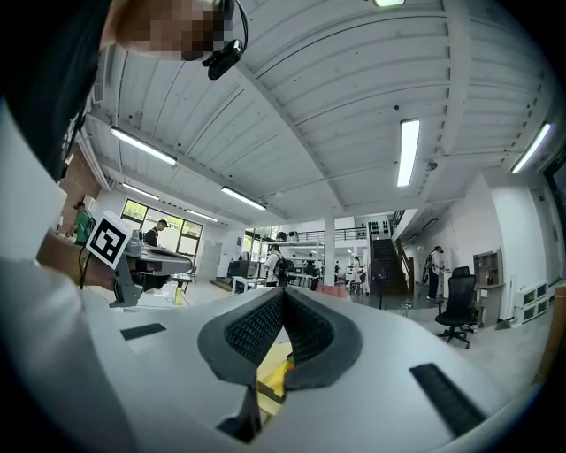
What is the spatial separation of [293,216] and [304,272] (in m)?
2.012

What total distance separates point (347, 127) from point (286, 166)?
1199mm

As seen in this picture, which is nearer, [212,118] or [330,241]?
[212,118]

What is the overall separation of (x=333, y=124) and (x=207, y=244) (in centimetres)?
608.1

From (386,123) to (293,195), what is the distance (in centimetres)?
245.5

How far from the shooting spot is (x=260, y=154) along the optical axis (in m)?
2.090

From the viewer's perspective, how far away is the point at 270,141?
1805 millimetres

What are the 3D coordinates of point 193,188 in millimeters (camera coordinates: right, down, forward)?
(-2597, -959, 3370)

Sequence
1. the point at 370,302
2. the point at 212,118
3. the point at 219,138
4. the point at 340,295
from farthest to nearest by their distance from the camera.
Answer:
the point at 370,302
the point at 340,295
the point at 219,138
the point at 212,118

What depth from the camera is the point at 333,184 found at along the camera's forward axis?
2.651 meters

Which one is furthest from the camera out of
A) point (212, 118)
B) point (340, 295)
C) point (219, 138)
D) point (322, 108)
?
point (340, 295)

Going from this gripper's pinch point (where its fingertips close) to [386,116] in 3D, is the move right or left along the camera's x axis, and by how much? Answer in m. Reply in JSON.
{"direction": "right", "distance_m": 1.234}

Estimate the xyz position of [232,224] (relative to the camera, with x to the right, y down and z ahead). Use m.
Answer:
(-2.233, 0.082, 5.578)

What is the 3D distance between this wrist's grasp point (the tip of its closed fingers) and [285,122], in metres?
1.670

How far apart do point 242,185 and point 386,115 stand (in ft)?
9.816

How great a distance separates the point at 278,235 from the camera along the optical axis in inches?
171.10

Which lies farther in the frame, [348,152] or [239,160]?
[239,160]

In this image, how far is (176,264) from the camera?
0.205 metres

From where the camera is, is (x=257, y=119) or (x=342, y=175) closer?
(x=257, y=119)

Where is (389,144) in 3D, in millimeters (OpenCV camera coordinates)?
(1518, -1119, 1478)

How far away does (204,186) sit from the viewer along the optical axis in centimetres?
318.7

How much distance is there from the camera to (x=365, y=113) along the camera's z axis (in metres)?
1.175

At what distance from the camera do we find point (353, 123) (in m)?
1.345

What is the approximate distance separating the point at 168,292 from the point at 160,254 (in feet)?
4.488

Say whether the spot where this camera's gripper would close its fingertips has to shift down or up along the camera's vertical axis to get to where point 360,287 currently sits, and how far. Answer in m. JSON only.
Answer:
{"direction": "down", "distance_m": 2.492}

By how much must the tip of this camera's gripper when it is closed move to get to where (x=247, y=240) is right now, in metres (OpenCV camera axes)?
(-1.588, 0.720, 5.577)

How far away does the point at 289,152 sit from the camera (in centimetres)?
199.6
